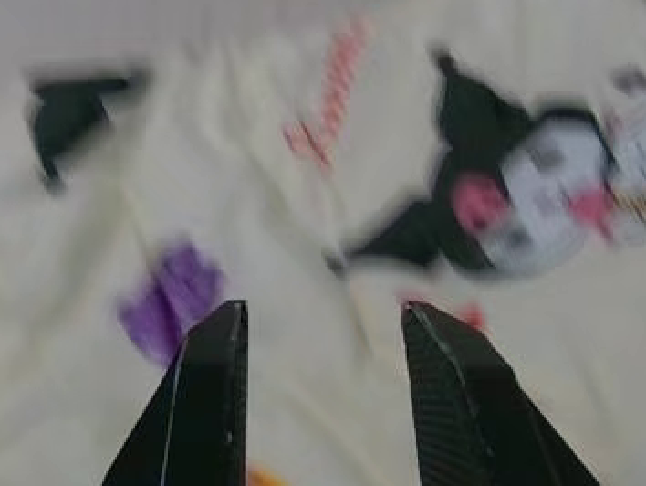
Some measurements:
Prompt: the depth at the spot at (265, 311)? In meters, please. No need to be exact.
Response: 0.53 m

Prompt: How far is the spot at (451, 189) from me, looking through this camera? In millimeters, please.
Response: 551 mm

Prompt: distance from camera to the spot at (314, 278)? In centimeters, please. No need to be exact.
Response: 53 cm

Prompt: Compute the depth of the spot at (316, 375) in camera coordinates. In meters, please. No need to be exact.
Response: 0.49 m

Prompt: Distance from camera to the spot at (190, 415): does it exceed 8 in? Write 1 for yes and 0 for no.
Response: 0

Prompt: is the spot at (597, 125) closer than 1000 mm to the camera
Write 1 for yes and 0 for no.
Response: 1

